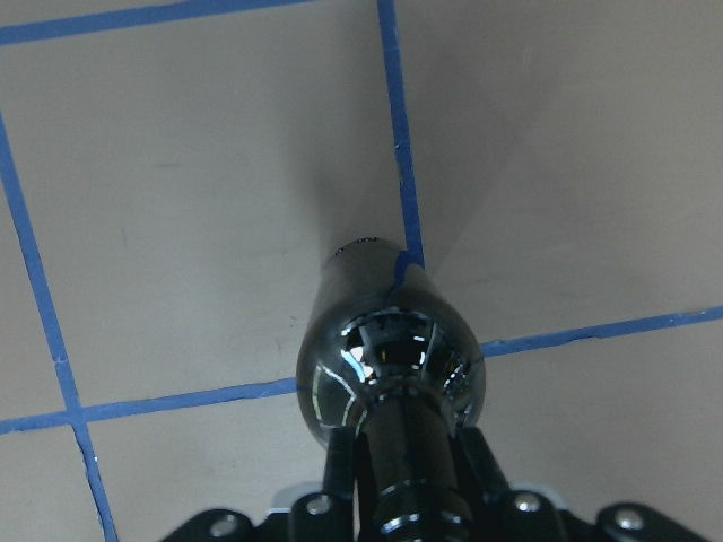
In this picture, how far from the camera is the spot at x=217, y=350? about 35 centimetres
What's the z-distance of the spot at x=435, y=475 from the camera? about 12 centimetres
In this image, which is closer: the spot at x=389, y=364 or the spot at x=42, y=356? the spot at x=389, y=364
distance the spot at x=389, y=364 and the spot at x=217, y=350 about 20 centimetres
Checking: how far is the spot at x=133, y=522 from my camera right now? about 37 centimetres
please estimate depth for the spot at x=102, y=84 about 31 centimetres
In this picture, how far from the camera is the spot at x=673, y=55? about 33 centimetres
